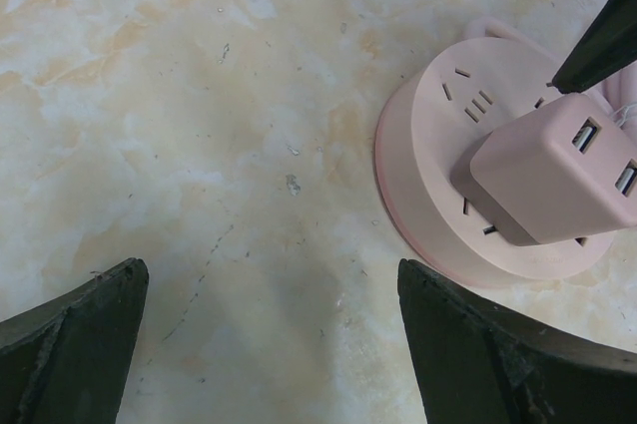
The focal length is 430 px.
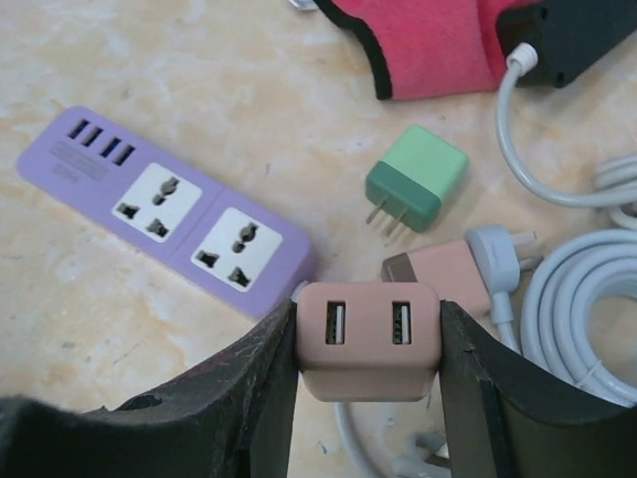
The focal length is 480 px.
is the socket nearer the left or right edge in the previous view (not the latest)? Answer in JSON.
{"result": "right"}
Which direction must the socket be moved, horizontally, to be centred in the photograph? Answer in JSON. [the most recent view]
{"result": "right"}
